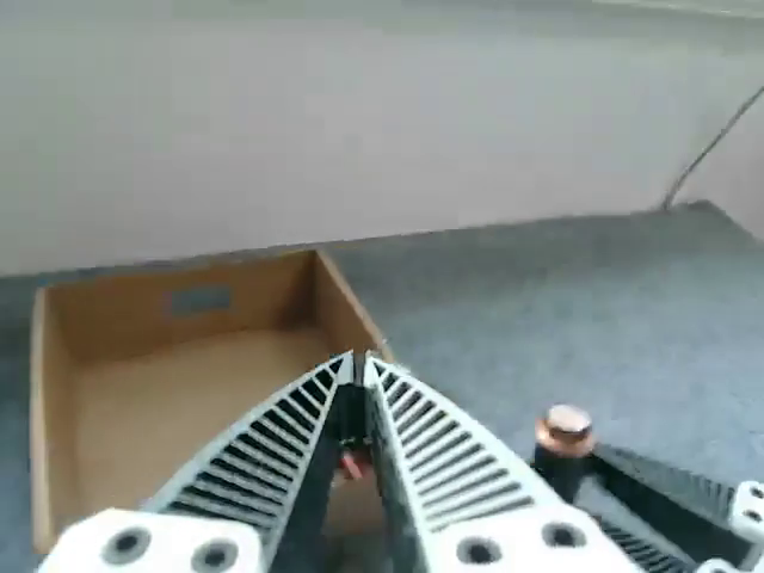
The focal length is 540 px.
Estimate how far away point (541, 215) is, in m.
0.601
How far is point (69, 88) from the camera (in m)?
0.364
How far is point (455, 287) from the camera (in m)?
0.492
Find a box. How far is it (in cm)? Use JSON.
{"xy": [179, 394], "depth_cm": 35.8}
